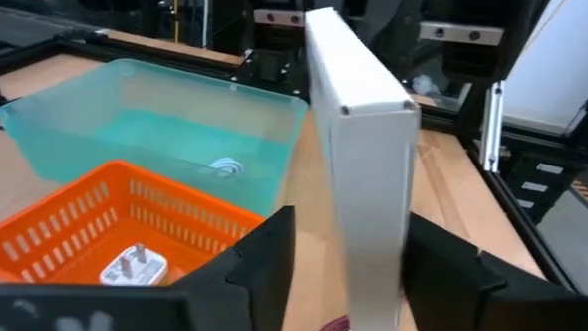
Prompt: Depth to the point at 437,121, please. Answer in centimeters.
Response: It's roughly 58.4cm from the lens.

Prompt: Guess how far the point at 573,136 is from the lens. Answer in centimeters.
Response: Depth: 60.2cm.

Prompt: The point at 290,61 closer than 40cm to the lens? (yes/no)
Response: no

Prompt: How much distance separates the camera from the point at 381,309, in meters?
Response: Roughly 0.088m.

